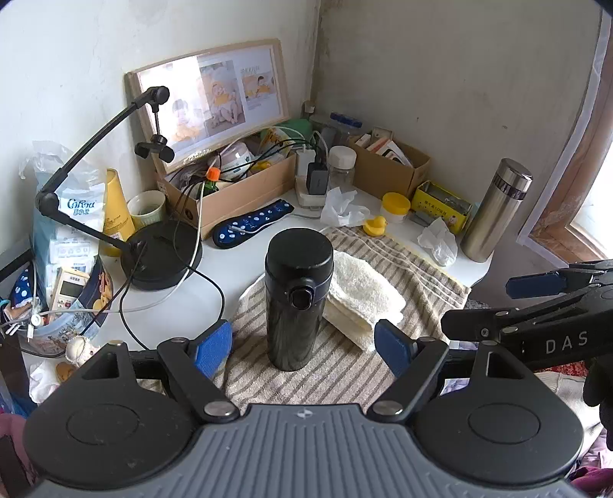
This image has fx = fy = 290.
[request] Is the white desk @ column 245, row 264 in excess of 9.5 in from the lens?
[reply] yep
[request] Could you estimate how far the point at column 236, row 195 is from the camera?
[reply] about 21.3 in
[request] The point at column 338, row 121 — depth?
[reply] about 27.0 in
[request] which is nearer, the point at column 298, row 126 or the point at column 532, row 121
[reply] the point at column 532, row 121
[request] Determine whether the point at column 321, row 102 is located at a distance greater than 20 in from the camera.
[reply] yep
